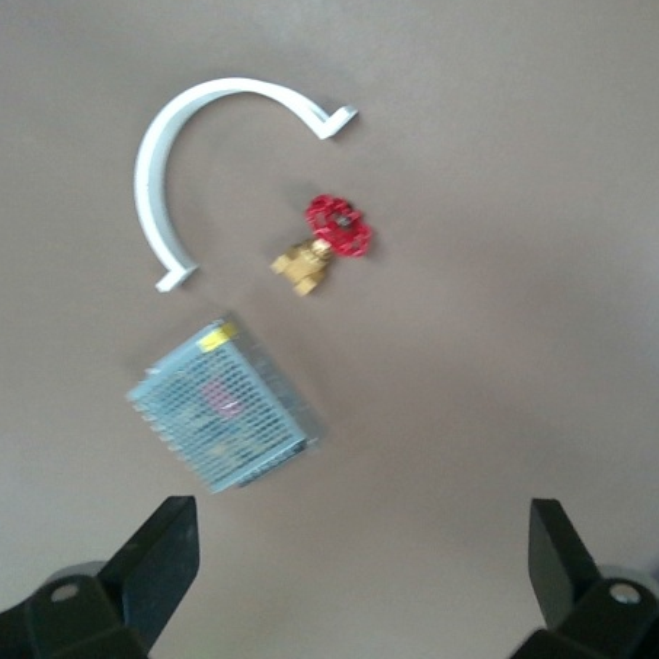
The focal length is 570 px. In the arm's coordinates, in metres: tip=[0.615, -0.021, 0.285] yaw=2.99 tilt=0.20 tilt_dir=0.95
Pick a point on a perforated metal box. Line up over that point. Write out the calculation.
Perforated metal box: pixel (214, 397)
Spot straight below the gripper: (418, 298)
Error right in the picture ≈ -0.162 m
Error up in the picture ≈ -0.074 m
Picture right, in the arm's axes = (cos(yaw), sin(yaw)) = (cos(2.99), sin(2.99)) = (-0.989, 0.151)
Picture up, in the arm's axes = (-sin(yaw), cos(yaw)) = (-0.151, -0.989)
Move = error right * picture right + error up * picture up = -0.162 * (-0.989, 0.151) + (-0.074) * (-0.151, -0.989) = (0.171, 0.049) m
Target = tip + move = (0.615, -0.021) + (0.171, 0.049) = (0.786, 0.028) m
Distance to move = sqrt(0.171^2 + 0.049^2) = 0.178 m
Lined up before moving (within 0.02 m)? 0.178 >= 0.02, so no
